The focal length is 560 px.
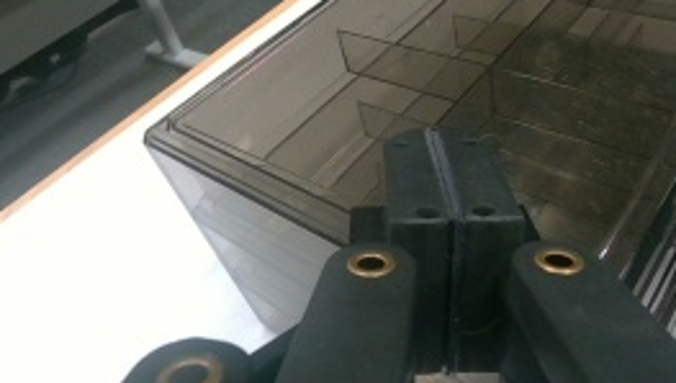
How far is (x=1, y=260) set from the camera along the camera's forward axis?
0.998 ft

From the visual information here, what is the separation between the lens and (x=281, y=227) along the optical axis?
0.123 meters

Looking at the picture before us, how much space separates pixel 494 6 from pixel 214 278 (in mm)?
174

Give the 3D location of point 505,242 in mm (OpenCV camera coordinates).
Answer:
(25, 8, 81)

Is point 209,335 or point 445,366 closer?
point 445,366

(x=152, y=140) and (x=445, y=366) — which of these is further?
(x=152, y=140)

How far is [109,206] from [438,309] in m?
0.266

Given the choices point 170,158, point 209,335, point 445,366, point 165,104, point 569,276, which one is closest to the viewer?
point 569,276

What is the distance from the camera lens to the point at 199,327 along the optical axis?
0.241m

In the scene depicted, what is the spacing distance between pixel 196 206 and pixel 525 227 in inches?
4.47

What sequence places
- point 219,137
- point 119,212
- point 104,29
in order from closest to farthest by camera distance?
point 219,137 → point 119,212 → point 104,29

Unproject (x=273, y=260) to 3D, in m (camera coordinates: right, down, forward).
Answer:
(-0.017, 0.019, 0.154)

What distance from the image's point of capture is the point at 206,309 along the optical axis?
0.807 feet

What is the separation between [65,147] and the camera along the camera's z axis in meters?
1.701

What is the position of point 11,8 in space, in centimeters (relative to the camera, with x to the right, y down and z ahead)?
(-84.6, -47.7, 153.5)

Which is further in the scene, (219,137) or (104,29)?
(104,29)

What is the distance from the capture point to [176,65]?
6.227 feet

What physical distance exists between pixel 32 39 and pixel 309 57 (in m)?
1.650

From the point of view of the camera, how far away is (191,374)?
0.060 meters

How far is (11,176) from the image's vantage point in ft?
5.463

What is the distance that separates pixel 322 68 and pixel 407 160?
10.5 centimetres

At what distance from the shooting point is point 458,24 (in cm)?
24.4
